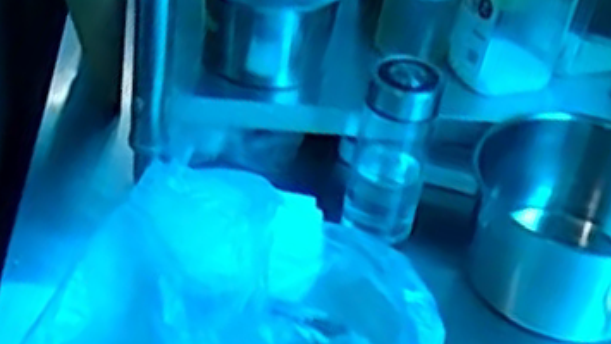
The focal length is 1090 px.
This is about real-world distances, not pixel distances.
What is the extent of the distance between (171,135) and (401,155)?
19.7 cm

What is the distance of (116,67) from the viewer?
101.0cm

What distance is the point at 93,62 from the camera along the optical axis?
3.229 feet

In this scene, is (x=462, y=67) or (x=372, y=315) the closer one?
(x=372, y=315)

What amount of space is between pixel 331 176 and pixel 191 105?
0.154 meters

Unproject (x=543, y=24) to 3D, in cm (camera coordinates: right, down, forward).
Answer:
(20.9, -13.0, 96.5)

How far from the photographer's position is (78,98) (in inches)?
39.08

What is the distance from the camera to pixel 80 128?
1.008m

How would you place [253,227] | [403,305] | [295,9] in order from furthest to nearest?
[295,9]
[403,305]
[253,227]

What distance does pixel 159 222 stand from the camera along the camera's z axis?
0.690m

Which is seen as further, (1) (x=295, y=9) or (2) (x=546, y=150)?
(2) (x=546, y=150)

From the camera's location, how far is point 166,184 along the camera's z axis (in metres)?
0.721

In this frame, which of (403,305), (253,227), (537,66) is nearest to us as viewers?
(253,227)

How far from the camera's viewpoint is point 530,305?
2.732 feet

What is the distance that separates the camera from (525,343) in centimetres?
84.8

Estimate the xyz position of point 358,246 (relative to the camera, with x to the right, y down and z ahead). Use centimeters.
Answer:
(3.9, 5.5, 80.7)

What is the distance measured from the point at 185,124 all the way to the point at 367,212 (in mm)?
174

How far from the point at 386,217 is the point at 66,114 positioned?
30.8cm

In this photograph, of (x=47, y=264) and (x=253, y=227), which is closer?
(x=253, y=227)

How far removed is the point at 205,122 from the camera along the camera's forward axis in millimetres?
916

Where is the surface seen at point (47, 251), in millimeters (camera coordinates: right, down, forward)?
(-204, 63, 854)

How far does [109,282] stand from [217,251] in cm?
7.6
